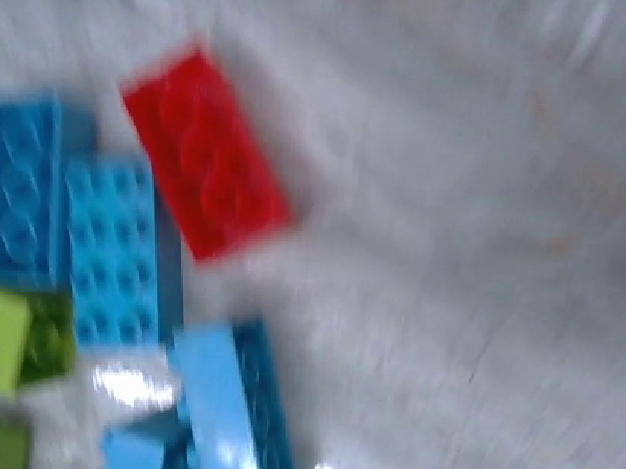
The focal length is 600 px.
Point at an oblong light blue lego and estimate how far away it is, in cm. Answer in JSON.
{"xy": [127, 250], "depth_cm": 19.7}
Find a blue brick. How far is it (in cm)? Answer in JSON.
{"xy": [232, 401], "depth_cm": 17.7}
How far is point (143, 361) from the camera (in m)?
0.217
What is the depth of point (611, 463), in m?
0.183
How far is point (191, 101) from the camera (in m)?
0.189
